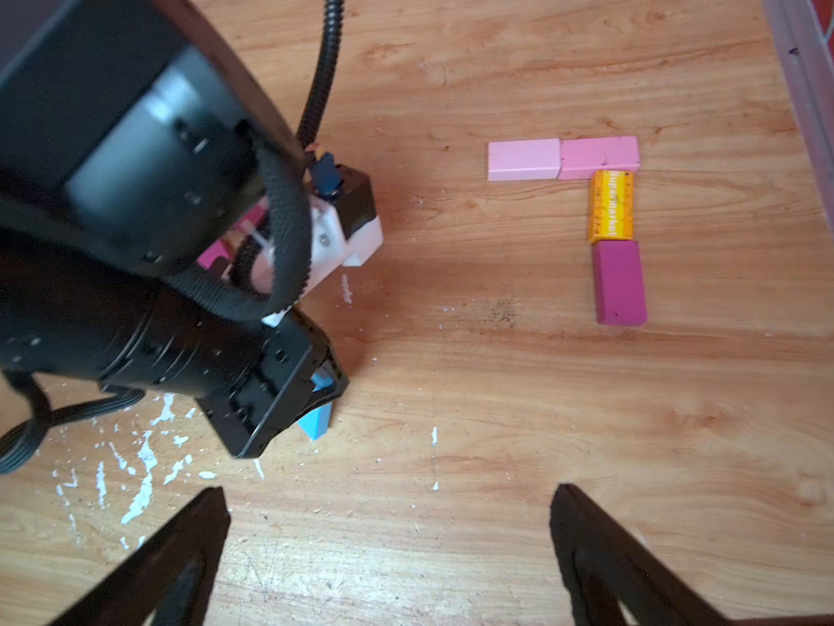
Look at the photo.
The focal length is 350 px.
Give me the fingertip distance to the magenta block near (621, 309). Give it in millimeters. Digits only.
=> 244
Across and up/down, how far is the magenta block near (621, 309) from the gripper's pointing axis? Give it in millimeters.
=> right: 170 / down: 30
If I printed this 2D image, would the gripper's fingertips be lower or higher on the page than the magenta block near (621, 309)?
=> lower
